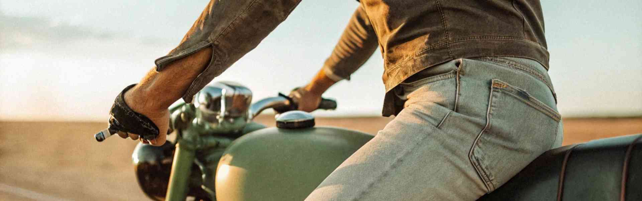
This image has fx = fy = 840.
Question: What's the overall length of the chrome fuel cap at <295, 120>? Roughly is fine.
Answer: 7 cm.

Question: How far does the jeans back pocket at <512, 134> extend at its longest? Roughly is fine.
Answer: 16 cm.

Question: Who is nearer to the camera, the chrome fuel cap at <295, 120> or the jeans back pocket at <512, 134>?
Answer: The jeans back pocket.

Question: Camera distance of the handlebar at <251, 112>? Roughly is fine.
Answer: 177 cm.

